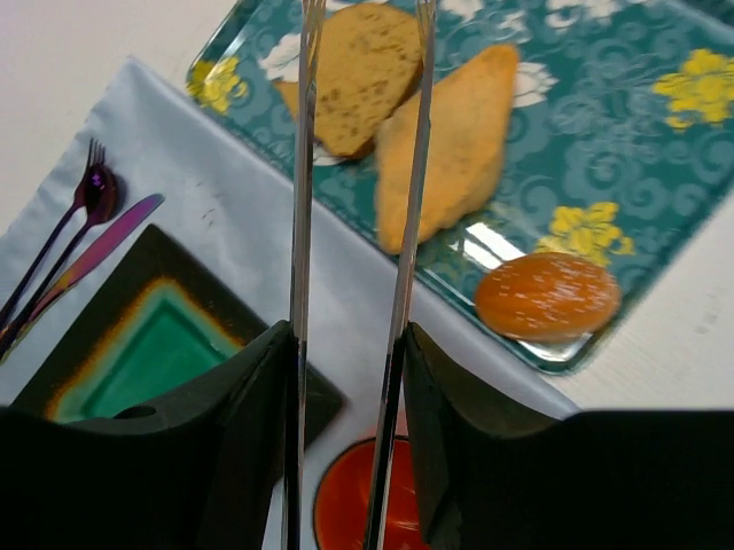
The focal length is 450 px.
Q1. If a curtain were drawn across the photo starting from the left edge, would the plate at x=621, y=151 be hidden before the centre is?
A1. no

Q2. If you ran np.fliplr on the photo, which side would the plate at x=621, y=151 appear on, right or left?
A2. left

